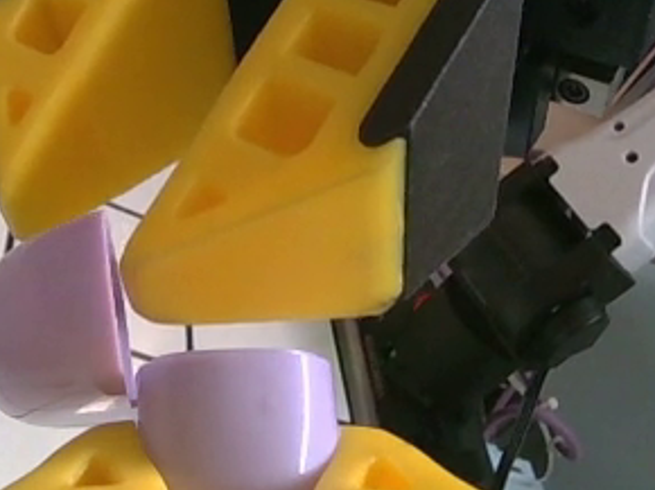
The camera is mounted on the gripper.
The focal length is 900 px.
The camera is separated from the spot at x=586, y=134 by forty-six centimetres.
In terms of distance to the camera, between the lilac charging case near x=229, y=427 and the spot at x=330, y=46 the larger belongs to the spot at x=330, y=46.
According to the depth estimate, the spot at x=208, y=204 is eleven centimetres from the camera.
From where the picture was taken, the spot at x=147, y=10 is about thirteen centimetres away.
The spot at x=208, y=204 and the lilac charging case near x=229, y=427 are four centimetres apart.
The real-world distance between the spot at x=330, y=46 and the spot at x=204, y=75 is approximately four centimetres.
